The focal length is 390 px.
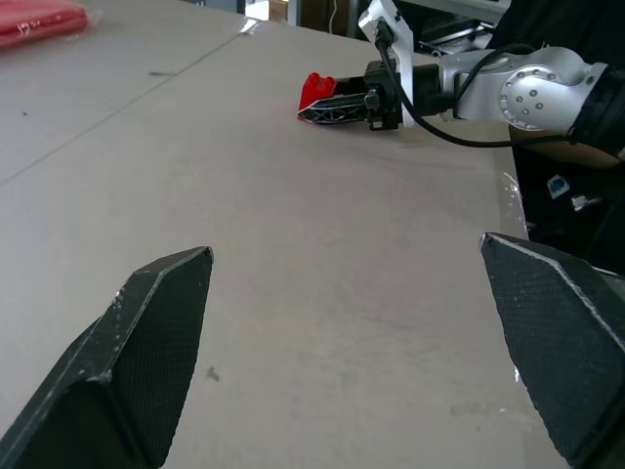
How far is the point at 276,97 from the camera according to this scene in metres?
0.43

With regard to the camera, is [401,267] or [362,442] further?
[401,267]

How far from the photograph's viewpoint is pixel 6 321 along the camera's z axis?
0.646 ft

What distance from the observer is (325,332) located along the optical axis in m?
0.22

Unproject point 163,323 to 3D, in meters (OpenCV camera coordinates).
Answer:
(-0.028, 0.017, 0.072)

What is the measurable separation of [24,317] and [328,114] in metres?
0.30

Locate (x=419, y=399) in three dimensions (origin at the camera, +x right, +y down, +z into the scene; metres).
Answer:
(0.055, 0.083, 0.196)

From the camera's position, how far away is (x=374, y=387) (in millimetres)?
198

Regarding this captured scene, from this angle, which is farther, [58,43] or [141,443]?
[58,43]

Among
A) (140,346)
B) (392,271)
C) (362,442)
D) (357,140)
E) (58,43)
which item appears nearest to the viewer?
(140,346)

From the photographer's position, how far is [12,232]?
0.24 metres

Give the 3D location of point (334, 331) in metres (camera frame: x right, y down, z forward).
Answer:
(0.012, 0.054, 0.220)

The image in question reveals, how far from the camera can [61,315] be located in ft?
0.67

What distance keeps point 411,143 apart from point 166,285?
352 millimetres

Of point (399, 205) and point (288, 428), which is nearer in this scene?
point (288, 428)

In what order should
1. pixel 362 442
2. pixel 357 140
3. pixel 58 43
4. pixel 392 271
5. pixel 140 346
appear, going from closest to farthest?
pixel 140 346, pixel 362 442, pixel 392 271, pixel 357 140, pixel 58 43

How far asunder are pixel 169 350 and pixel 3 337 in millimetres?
175

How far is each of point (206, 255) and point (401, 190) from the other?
10.08 inches

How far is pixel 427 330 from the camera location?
0.748 feet

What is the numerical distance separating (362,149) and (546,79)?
0.16 metres

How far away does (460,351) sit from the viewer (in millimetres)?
219

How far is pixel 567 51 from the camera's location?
0.30m

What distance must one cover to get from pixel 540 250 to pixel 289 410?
145mm
